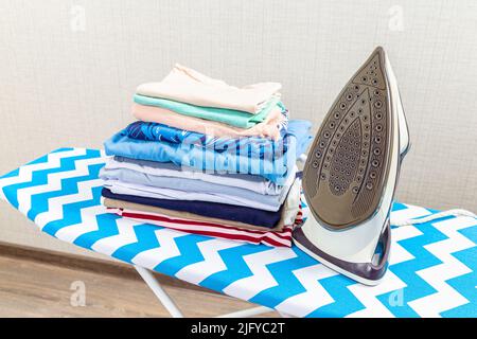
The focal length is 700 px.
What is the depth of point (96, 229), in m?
0.952
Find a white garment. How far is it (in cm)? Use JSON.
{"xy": [209, 177], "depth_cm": 93.9}
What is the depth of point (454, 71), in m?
1.178
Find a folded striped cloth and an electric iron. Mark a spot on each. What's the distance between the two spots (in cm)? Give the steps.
Folded striped cloth: pixel (215, 227), depth ≈ 95.3 cm
Electric iron: pixel (356, 174), depth ≈ 86.1 cm
Difference across the image ≈ 19.0 cm
Depth difference = 95.3 - 86.1 = 9.2 cm
Distance = √(difference across the image² + depth difference²) = √(19.0² + 9.2²) = 21.1 cm
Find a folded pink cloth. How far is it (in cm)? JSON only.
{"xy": [210, 125], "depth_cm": 95.0}
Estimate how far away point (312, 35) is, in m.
1.231
